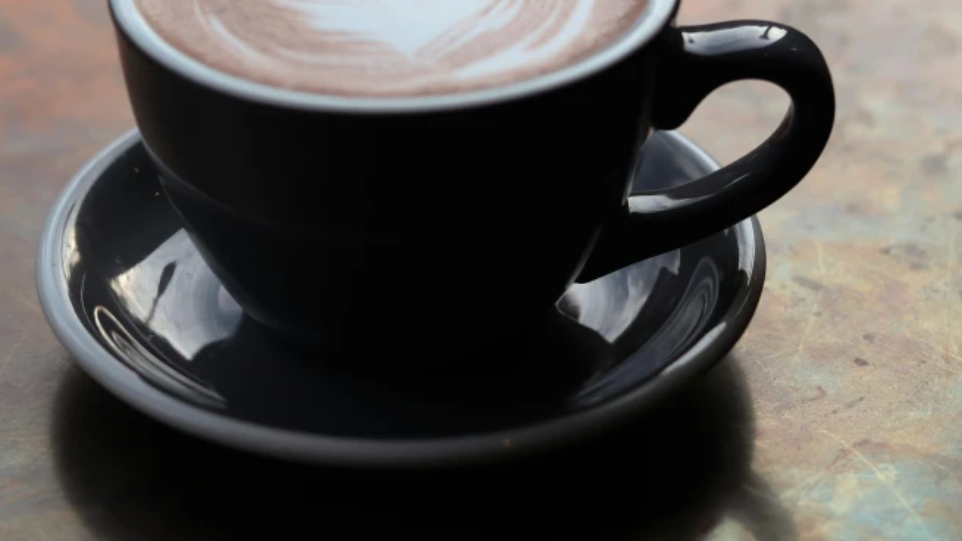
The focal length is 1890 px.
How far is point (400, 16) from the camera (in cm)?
34.4
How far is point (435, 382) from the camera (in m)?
0.349
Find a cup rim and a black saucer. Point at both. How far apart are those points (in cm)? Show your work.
Cup rim: pixel (398, 103), depth ≈ 30.9 cm
Black saucer: pixel (354, 415), depth ≈ 34.0 cm
Gap across the image ≈ 5.6 cm
Depth gap = 34.0 - 30.9 = 3.1 cm
Distance = √(gap across the image² + depth gap²) = √(5.6² + 3.1²) = 6.4 cm
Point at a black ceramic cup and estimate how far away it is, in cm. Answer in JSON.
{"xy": [456, 165], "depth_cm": 31.4}
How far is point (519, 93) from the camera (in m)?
0.310
